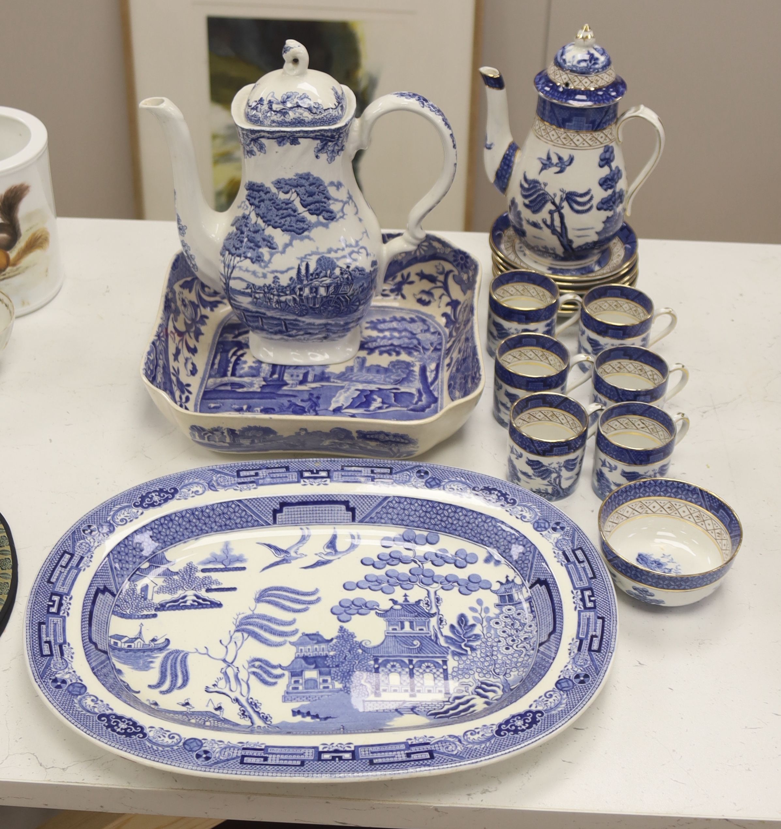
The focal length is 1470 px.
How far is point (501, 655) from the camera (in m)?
0.99
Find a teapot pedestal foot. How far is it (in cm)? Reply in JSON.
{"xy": [304, 350], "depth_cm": 121.0}
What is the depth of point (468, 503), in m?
1.07
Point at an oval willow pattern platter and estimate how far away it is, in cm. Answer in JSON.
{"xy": [321, 621], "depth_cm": 101.8}
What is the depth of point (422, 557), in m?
1.06
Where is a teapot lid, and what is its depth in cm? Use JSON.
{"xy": [295, 94], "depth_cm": 108.7}
